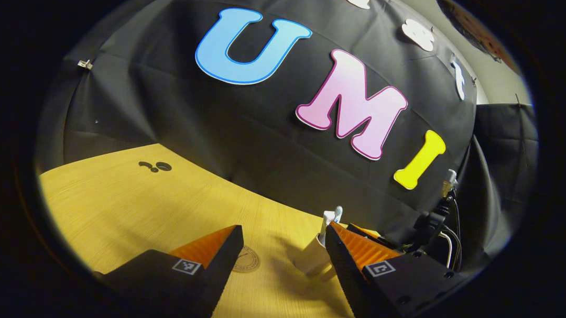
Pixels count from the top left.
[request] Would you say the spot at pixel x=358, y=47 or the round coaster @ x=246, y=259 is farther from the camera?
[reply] the spot at pixel x=358, y=47
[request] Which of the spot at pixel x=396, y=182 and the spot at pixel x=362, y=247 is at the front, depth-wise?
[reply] the spot at pixel x=362, y=247
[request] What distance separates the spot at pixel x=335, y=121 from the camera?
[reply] approximately 19.0 inches
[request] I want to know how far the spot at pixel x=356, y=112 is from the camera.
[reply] approximately 18.7 inches
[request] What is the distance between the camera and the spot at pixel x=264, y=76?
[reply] approximately 16.6 inches
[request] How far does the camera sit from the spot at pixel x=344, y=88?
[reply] approximately 17.6 inches
